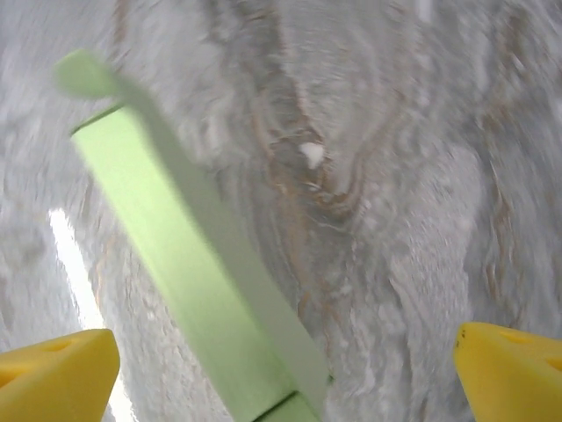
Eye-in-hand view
Need the closer of point (25,316) and the box @ (198,291) to the camera. Answer in a sentence. Answer: When point (25,316) and the box @ (198,291) are compared by distance to the camera, the closer is the box @ (198,291).
Need the closer of point (379,381) and point (315,138) to the camera. Answer in a sentence. Answer: When point (379,381) and point (315,138) are compared by distance to the camera, the closer is point (379,381).
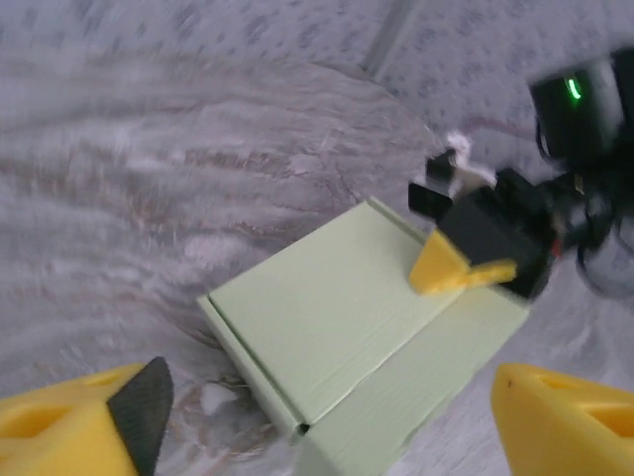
Need the closer of point (160,254) and the box @ (342,321) to the camera. Answer in a sentence. Answer: When point (160,254) and the box @ (342,321) are compared by distance to the camera, the closer is the box @ (342,321).
Need the closer of point (575,279) and point (479,420) to the camera. Answer in a sentence. Answer: When point (575,279) and point (479,420) are compared by distance to the camera, the closer is point (479,420).
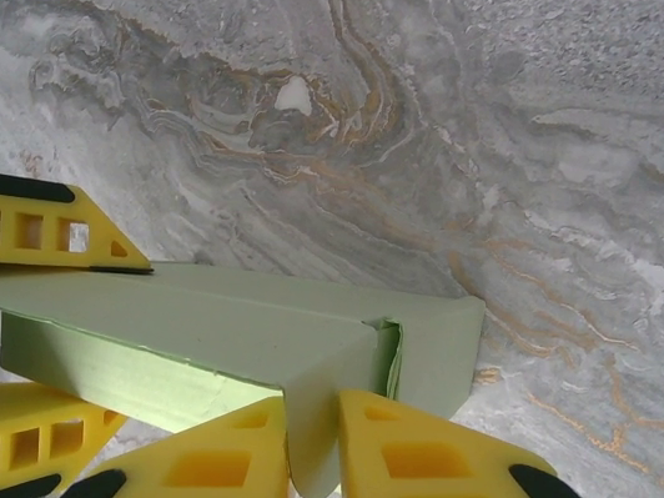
Need the closer of the box @ (210,331) and point (410,373) to the camera. Answer in a sentence. Answer: When the box @ (210,331) and point (410,373) are compared by distance to the camera, the closer is the box @ (210,331).
Need the closer of point (232,136) and point (410,96) to the camera. Answer in a sentence. Answer: When point (232,136) and point (410,96) are compared by distance to the camera, the closer is point (410,96).
